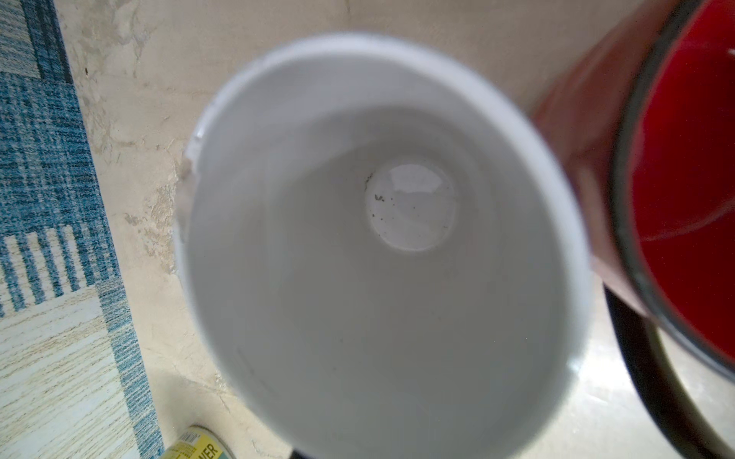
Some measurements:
How do the spot at column 388, row 435 and the spot at column 146, row 326 compare, which is closer to the camera?
the spot at column 388, row 435
How much is the distance from the spot at column 146, row 326 to the spot at column 388, row 435 in centimeters? Roughly is fine.
30 cm
Could you work out the distance between the spot at column 87, row 434 and the spot at column 116, row 400 in centimeters? Roughly is fine.
4 cm
If I'm looking through this camera, how far away is the spot at column 467, row 44 in centimeters? Roughly is fine.
12 cm
What is the depth value of the spot at column 74, row 404 in centimeters? Roughly is fine.
29 cm
Work out how far the spot at column 87, row 434 is from the camera's viewpoint. Report lengths in centimeters. Roughly is fine.
30 cm
Say how much deeper the spot at column 116, row 400 sits than the spot at column 64, row 274. Report lengths in centimeters. Roughly is fine.
5 cm
